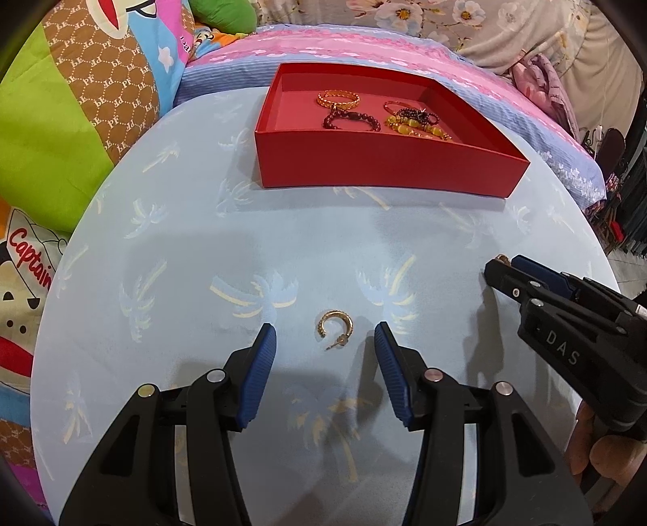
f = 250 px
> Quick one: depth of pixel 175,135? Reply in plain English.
Its depth is about 9.2 inches.
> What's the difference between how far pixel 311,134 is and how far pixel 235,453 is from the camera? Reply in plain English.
2.1 inches behind.
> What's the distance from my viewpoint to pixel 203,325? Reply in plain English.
Estimated at 4.9 inches.
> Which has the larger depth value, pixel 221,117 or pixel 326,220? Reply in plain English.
I'd go with pixel 221,117.
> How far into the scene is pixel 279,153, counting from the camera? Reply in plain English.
About 6.1 inches from the camera.
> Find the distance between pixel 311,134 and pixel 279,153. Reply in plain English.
Looks like 1.0 inches.
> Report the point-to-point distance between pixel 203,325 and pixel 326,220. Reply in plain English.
Straight line: 4.1 inches.
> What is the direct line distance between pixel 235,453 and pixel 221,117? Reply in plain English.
Straight line: 13.2 inches.
